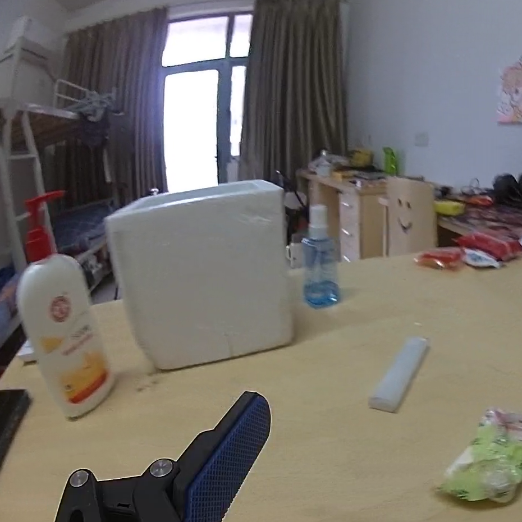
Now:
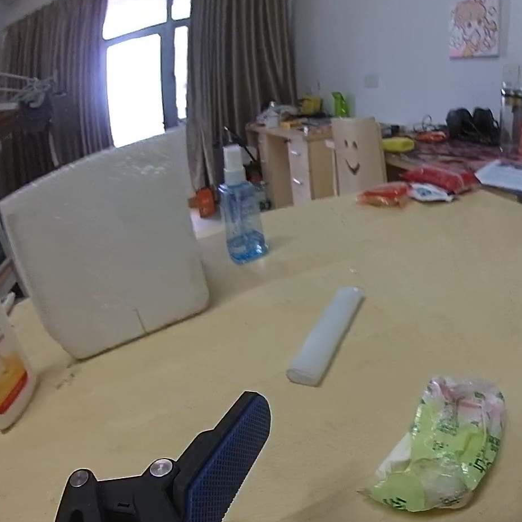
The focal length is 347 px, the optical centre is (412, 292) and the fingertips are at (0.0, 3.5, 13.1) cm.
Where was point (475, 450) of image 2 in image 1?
[520, 457]
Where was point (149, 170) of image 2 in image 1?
[257, 219]
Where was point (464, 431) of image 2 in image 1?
[513, 445]
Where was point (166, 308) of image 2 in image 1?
[255, 337]
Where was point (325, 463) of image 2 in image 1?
[402, 468]
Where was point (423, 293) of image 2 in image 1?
[478, 347]
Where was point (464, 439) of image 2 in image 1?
[512, 449]
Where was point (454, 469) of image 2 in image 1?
[506, 467]
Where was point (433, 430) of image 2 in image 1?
[490, 442]
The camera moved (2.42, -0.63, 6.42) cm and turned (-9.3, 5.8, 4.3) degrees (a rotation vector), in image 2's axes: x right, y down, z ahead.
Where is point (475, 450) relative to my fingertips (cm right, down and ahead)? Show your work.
In image 1: (520, 457)
Lens distortion: too large to triangulate
Estimated depth: about 14.3 cm
Right of the camera: about 2.8 cm
Down from the camera: about 7.1 cm
Offset = (right, down, depth) - fingertips = (2.8, 7.1, 14.3) - (0.0, 3.5, 13.1) = (2.8, 3.6, 1.2) cm
Between the fingers? no
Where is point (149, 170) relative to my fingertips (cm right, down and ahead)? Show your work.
In image 1: (257, 219)
Lens distortion: too large to triangulate
Estimated depth: about 19.1 cm
Right of the camera: about -19.7 cm
Down from the camera: about -9.2 cm
Offset = (right, down, depth) - fingertips = (-19.7, -9.2, 19.1) - (0.0, 3.5, 13.1) = (-19.7, -12.7, 6.0) cm
Between the fingers? no
